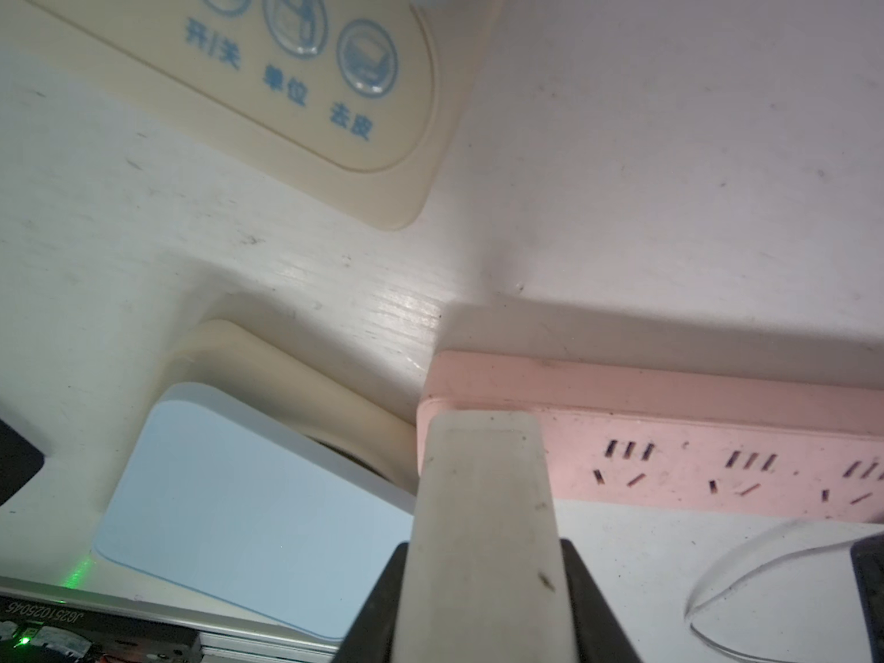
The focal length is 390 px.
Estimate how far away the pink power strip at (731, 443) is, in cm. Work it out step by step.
Actual size ≈ 4.9 cm
Edges: (725, 511), (738, 378)
Apparent size = √((738 − 725)² + (511 − 378)²) = 134 px
Distance from the camera = focal length × actual size ÷ apparent size = 390 × 4.9 ÷ 134 = 14.3 cm
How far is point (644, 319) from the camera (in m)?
0.133
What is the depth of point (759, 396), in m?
0.138
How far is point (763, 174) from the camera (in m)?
0.107
